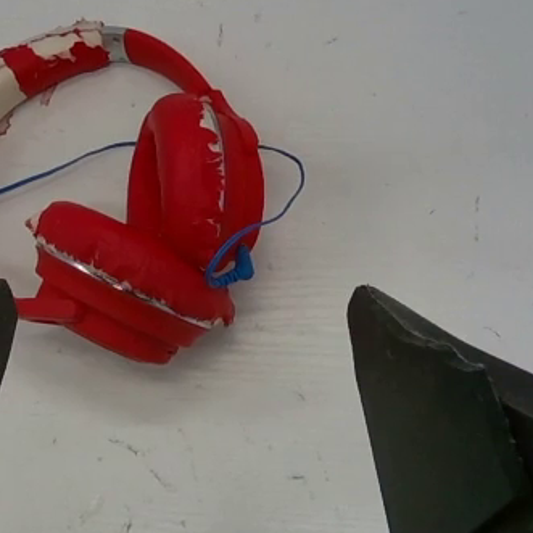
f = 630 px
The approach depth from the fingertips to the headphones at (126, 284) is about 0.058 m.
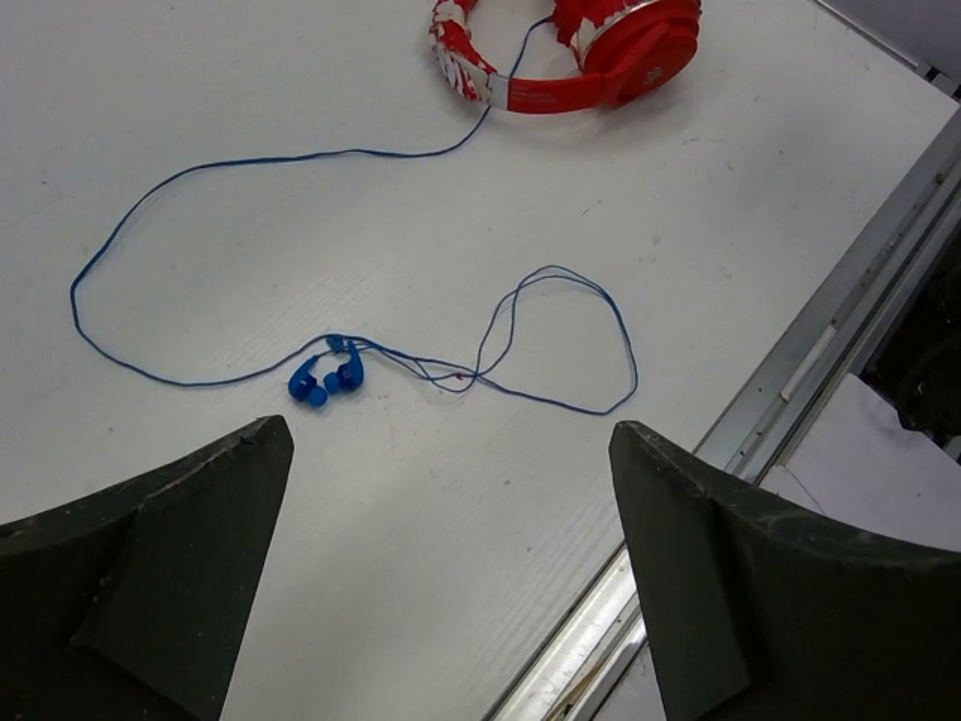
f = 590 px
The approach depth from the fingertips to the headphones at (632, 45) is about 0.344 m.
